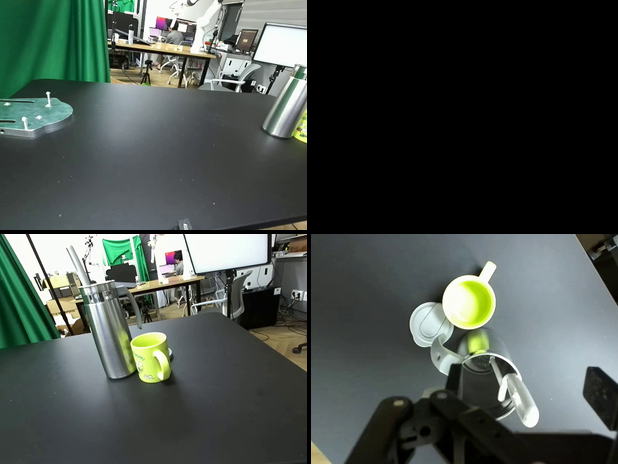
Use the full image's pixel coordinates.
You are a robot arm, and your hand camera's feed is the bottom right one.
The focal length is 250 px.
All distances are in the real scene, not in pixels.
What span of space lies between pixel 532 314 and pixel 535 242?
0.135 meters

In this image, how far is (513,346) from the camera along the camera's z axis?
51.0 cm

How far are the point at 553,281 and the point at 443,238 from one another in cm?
22.4

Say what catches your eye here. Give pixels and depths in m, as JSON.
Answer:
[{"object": "pale lid", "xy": [429, 323], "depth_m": 0.499}]

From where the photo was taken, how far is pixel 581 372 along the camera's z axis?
0.515 meters

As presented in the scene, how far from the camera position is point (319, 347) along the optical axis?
529 mm

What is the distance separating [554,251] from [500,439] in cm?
47.0

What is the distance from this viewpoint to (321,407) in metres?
0.555

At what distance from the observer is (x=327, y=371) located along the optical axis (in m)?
0.538

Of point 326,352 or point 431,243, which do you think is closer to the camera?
point 431,243

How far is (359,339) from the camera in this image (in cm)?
52.2

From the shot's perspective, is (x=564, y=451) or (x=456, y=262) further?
(x=456, y=262)

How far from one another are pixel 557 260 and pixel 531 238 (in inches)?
2.56

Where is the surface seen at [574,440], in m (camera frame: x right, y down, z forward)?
(0.040, 0.034, 0.091)

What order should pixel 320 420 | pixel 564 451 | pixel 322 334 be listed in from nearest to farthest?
1. pixel 564 451
2. pixel 322 334
3. pixel 320 420

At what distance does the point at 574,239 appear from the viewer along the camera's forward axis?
1.528 feet

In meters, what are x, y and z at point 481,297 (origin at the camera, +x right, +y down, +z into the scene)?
(0.031, -0.096, 0.468)

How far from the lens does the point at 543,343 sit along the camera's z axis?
507 millimetres
